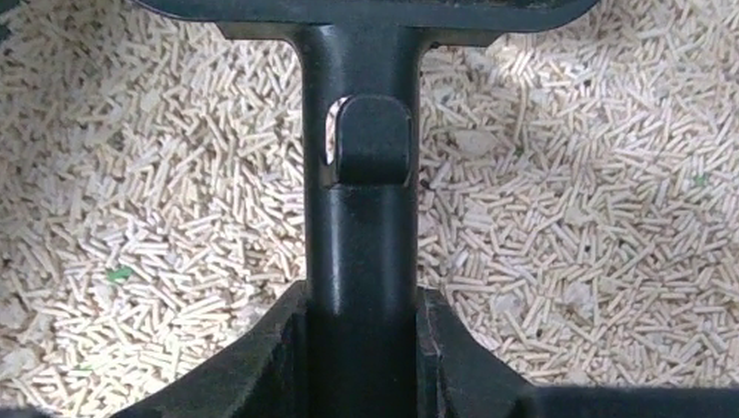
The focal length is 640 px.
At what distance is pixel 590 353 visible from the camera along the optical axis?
0.161m

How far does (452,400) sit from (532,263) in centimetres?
9.1

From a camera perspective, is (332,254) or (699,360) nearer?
(332,254)

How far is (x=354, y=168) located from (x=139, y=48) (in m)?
0.080

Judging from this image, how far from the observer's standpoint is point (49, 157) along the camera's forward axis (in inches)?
6.35

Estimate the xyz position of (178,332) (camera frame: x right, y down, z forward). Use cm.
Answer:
(-4.6, 3.0, 15.5)

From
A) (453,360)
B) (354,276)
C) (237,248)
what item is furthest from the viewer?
(237,248)

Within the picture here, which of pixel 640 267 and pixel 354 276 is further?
pixel 640 267

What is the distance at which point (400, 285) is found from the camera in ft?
0.392

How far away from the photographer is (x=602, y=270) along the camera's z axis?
16.4 centimetres

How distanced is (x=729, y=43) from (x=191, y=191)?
0.478 ft

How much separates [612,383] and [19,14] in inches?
6.91

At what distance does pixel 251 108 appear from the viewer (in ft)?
0.530

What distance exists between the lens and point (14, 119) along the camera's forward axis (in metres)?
0.162

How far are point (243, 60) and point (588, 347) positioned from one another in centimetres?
11.4

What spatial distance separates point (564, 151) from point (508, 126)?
0.053 ft

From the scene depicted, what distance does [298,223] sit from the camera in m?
0.159

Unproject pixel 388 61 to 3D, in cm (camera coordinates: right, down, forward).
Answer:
(0.4, -2.7, 11.9)

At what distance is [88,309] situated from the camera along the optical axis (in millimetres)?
156

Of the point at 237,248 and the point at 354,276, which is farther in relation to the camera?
the point at 237,248

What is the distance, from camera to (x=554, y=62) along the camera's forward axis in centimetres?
16.7

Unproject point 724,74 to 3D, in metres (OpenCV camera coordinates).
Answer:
(0.095, -0.036, 0.169)

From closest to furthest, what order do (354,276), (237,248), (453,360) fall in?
(453,360)
(354,276)
(237,248)
